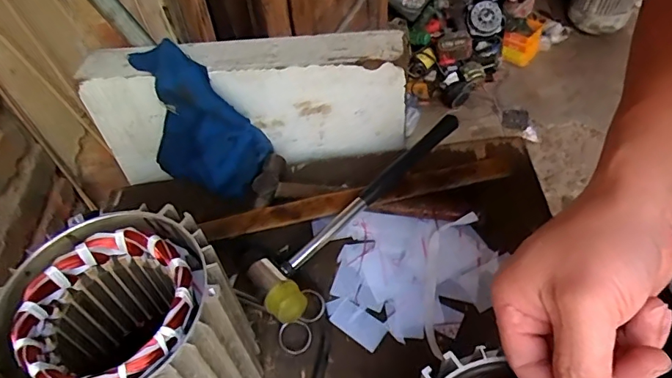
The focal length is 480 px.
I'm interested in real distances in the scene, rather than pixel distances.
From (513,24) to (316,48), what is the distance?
3.534 ft

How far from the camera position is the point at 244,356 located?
0.36 metres

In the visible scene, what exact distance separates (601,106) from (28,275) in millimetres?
1396

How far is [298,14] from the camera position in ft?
2.62

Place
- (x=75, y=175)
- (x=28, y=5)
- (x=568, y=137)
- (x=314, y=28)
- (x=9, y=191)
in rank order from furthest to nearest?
(x=568, y=137) > (x=314, y=28) > (x=75, y=175) > (x=9, y=191) > (x=28, y=5)

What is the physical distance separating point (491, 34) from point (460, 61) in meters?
0.12

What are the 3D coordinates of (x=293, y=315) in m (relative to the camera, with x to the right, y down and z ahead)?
(-0.036, 0.109, 0.413)

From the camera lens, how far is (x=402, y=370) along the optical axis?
1.333ft

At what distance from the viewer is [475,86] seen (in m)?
1.42

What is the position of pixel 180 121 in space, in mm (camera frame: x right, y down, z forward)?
(-159, -70, 493)

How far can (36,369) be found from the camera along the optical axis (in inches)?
10.47

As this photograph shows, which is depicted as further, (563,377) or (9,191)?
(9,191)

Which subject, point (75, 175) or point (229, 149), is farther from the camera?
point (75, 175)

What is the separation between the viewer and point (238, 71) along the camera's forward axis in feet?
1.57

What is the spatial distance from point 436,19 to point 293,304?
1.21 m

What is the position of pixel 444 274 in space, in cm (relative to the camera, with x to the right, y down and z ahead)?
(10.2, 8.0, 45.2)

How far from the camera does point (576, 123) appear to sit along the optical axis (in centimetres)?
136.3

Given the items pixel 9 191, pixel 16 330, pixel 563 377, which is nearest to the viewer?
pixel 563 377

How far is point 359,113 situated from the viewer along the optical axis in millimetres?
532

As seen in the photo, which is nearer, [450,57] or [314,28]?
[314,28]

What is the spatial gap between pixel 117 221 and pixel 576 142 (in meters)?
1.33

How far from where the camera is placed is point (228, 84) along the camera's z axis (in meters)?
0.49

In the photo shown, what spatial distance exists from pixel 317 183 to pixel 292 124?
7.6 centimetres
